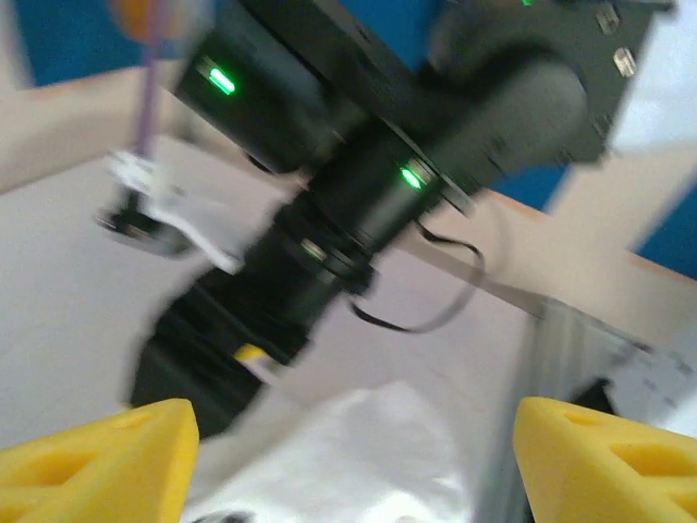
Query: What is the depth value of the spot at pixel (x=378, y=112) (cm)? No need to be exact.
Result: roughly 17 centimeters
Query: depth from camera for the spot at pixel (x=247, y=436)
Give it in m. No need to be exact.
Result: roughly 0.41 meters
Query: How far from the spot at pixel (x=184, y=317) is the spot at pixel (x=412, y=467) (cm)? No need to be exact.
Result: roughly 27 centimeters
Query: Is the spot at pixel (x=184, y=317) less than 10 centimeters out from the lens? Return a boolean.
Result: false
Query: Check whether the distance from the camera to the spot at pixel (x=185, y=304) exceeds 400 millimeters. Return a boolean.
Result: false
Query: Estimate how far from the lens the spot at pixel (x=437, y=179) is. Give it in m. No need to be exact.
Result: roughly 0.18 meters
